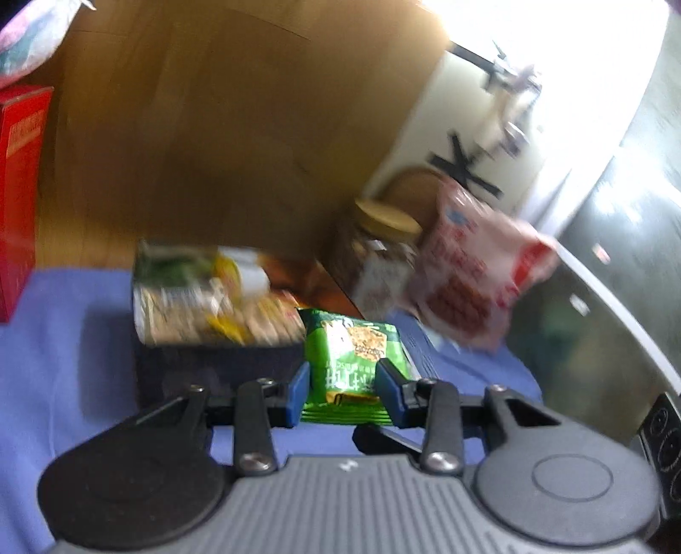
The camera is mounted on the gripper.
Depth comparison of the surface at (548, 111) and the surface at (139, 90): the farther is the surface at (548, 111).
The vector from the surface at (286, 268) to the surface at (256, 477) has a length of 30.8 centimetres.
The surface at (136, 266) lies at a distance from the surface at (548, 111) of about 72.3 centimetres.
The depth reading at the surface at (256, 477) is 5.4 centimetres.
